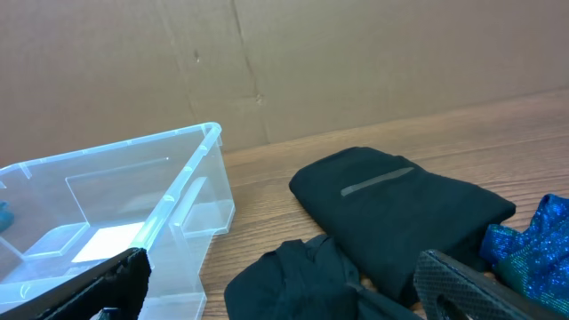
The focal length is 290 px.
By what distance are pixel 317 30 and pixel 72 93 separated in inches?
21.82

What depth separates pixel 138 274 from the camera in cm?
9.0

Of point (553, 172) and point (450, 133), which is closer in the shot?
point (553, 172)

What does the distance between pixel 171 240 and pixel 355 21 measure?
0.495 metres

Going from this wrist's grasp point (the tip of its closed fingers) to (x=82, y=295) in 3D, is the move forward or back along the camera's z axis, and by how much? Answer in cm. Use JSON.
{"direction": "back", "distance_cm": 2.9}

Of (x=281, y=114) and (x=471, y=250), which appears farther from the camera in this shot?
(x=281, y=114)

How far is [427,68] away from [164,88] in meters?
0.543

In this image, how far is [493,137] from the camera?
0.457 metres

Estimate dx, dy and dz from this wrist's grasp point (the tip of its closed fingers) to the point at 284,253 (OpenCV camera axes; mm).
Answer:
(3, 59, 189)

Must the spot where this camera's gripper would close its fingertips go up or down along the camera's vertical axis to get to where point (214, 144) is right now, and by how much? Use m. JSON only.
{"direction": "up", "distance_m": 0.053}

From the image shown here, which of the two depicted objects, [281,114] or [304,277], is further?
[281,114]

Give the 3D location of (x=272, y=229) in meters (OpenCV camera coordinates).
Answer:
(-0.013, 0.096, 0.392)

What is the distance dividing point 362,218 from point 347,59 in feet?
1.225

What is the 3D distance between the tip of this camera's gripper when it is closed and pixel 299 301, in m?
0.165

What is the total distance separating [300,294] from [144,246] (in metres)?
0.130

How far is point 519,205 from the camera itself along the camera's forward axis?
0.324 metres

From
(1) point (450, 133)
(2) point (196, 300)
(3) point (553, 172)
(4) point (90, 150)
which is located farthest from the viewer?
(1) point (450, 133)

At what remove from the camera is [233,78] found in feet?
1.979

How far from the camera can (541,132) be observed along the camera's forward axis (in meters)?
0.441

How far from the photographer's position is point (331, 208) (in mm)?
339

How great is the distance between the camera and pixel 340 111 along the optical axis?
2.019 ft

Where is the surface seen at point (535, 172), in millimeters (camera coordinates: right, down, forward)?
(326, 17, 367)

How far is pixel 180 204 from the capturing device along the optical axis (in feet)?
0.935

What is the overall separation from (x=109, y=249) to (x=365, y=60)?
55.8 centimetres

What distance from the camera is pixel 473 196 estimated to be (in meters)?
0.285

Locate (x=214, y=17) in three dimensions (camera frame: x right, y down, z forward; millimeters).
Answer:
(-130, -274, 555)

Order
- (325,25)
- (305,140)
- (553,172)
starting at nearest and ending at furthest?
(553,172) < (325,25) < (305,140)
